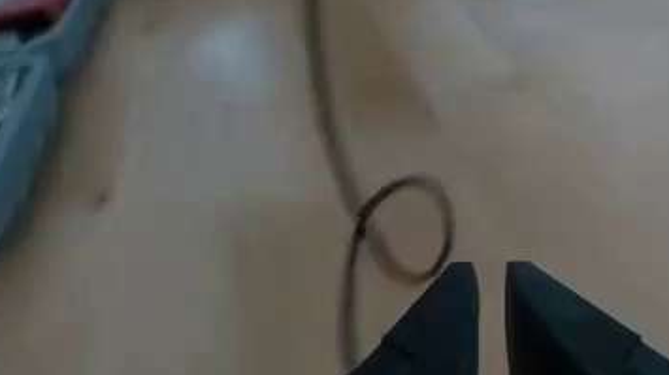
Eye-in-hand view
Of the two, the point at <575, 204> and the point at <389, 70>, the farther is the point at <389, 70>.
Comparing the point at <42, 195> with the point at <611, 221>, the nearer to the camera is the point at <611, 221>.
In the depth comparison of the point at <129, 147> and the point at <227, 14>, the closer one is the point at <129, 147>.
The depth of the point at <34, 66> is 29.4 centimeters.
